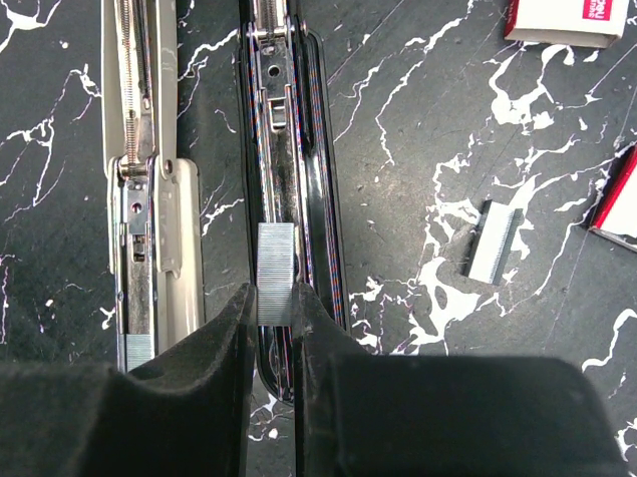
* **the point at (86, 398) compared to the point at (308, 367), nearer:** The point at (86, 398)
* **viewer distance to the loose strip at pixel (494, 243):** 18.1 cm
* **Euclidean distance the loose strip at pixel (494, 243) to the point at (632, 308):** 6.0 cm
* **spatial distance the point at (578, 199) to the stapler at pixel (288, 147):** 11.9 cm
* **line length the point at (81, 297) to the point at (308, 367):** 16.0 cm
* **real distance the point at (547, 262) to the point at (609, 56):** 8.5 cm
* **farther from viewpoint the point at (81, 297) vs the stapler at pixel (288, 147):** The point at (81, 297)
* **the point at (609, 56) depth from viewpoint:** 17.6 cm
